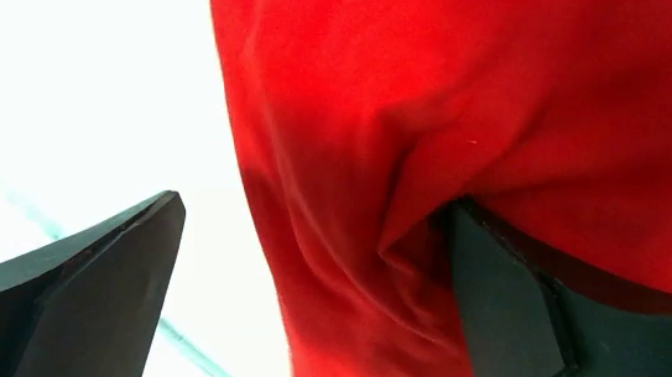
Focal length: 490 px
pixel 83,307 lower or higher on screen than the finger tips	lower
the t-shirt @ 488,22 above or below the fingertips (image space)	above
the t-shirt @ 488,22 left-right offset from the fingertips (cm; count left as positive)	-4.1
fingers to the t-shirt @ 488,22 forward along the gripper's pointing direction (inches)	0.4
